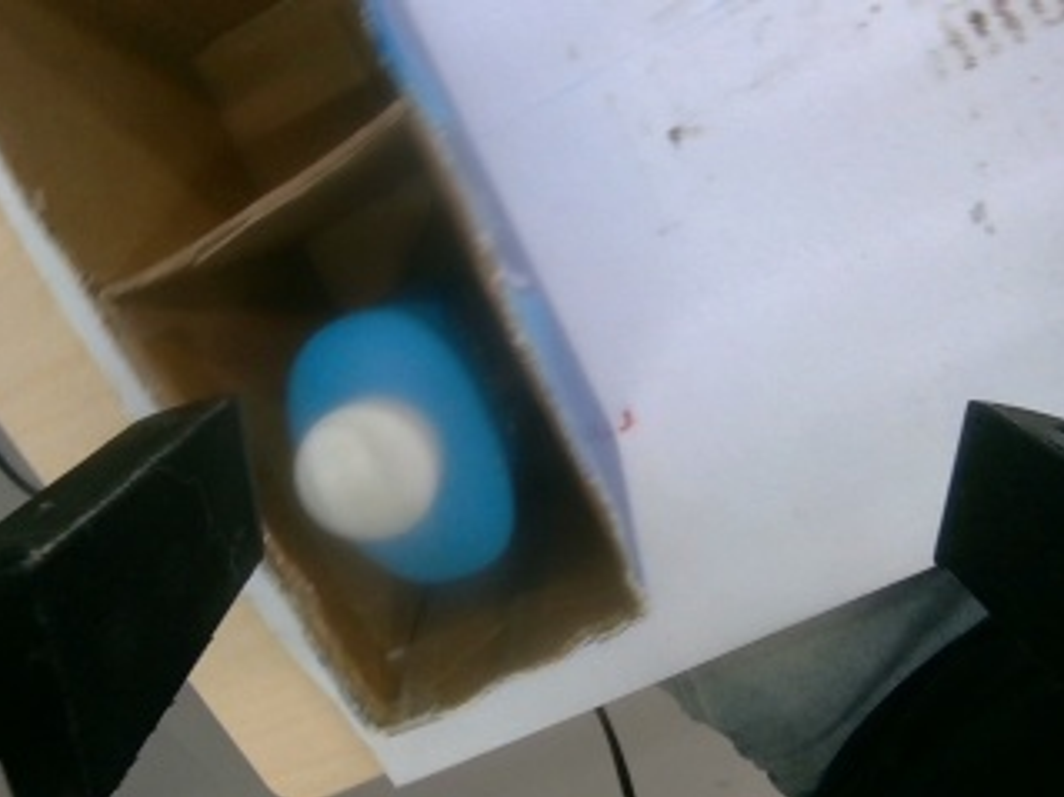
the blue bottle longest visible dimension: 0.078 m
